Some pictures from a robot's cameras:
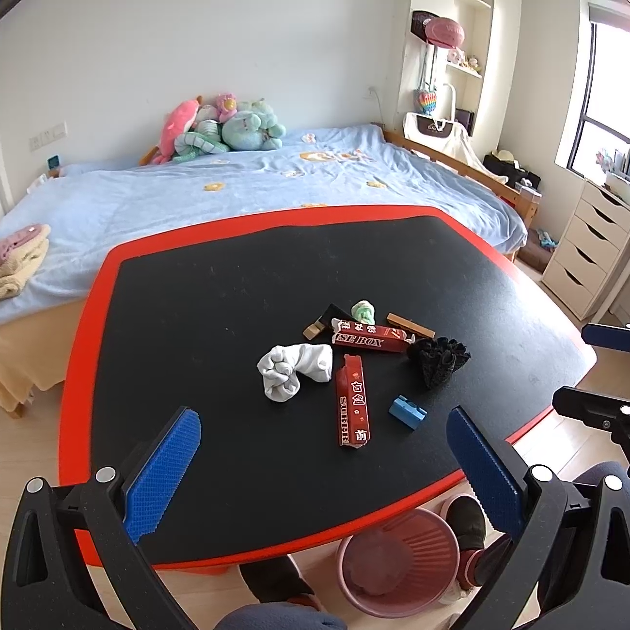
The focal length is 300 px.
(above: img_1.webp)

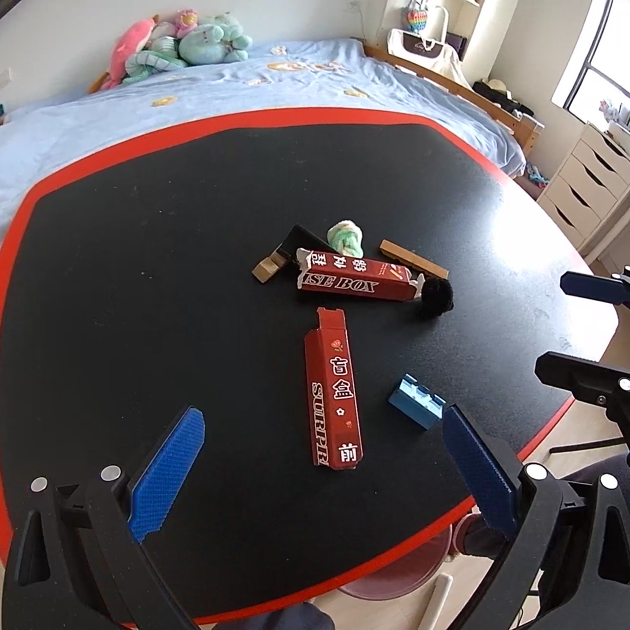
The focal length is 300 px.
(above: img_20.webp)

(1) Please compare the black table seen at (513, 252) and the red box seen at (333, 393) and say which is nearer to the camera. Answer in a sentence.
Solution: Between the black table seen at (513, 252) and the red box seen at (333, 393), the one that comes first in depth is the red box.
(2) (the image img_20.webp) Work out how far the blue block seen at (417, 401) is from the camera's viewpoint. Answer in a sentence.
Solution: The z-distance from the camera to the blue block seen at (417, 401) is 163 mm.
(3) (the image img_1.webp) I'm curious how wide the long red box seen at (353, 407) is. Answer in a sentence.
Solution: The breadth of the long red box seen at (353, 407) is about 27 mm.
